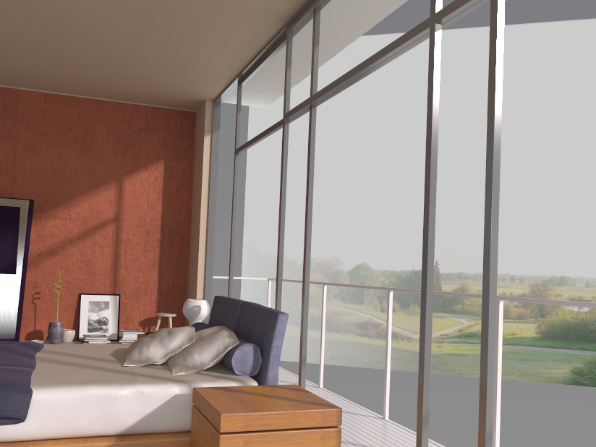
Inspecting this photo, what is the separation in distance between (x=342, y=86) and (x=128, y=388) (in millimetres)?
2238

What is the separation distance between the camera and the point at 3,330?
22.6 ft

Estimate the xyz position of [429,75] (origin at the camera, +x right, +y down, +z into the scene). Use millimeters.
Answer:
(625, -703, 3055)

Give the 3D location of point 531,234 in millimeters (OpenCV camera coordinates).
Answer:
(8217, 392, 22230)

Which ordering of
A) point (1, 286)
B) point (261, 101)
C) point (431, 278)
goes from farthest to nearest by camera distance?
point (261, 101)
point (1, 286)
point (431, 278)

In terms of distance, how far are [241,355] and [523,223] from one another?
67.1 ft

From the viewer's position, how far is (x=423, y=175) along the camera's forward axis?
2371cm

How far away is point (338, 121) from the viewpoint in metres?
25.0

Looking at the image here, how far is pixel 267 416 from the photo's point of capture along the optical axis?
2764mm

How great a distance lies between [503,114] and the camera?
22.9 metres

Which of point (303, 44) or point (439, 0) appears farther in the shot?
point (303, 44)

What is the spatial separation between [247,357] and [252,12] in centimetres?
275

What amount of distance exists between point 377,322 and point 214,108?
1738cm

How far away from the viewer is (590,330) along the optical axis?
21332mm

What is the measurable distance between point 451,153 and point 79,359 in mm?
20846

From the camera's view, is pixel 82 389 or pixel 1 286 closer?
pixel 82 389

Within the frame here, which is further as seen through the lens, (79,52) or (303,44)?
(79,52)

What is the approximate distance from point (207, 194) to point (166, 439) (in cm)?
461

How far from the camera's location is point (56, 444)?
3087mm

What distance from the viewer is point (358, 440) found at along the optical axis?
13.8 ft

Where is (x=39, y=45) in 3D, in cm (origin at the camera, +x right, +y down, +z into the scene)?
(-237, -163, 604)

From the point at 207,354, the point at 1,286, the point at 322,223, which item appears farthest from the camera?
the point at 322,223

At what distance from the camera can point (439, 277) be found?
2319 cm
